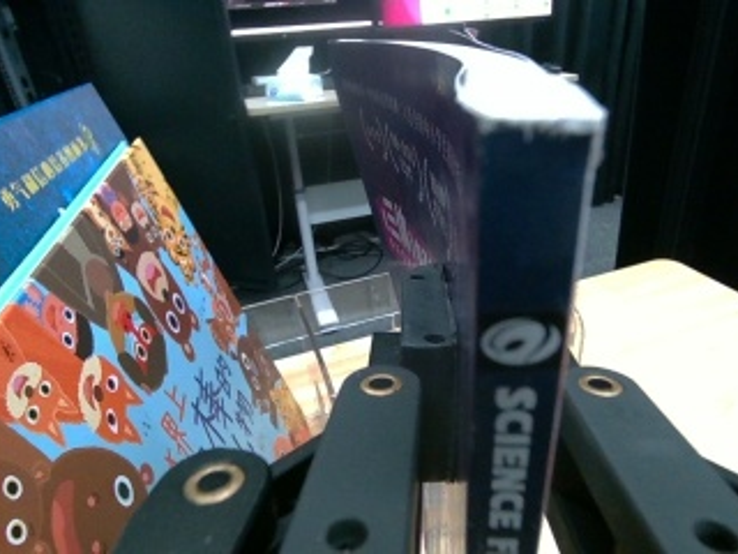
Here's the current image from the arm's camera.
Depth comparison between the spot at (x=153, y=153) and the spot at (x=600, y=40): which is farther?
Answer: spot at (x=600, y=40)
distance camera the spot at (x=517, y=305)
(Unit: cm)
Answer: 5
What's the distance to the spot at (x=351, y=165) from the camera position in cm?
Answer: 204
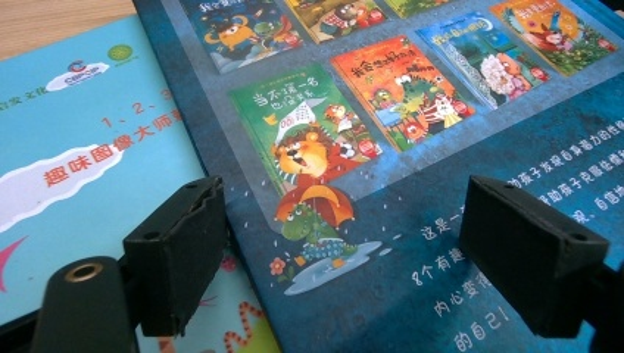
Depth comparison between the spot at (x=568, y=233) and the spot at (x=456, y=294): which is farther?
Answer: spot at (x=456, y=294)
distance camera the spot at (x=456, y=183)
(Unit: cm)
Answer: 10
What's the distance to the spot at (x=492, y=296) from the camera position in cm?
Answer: 9
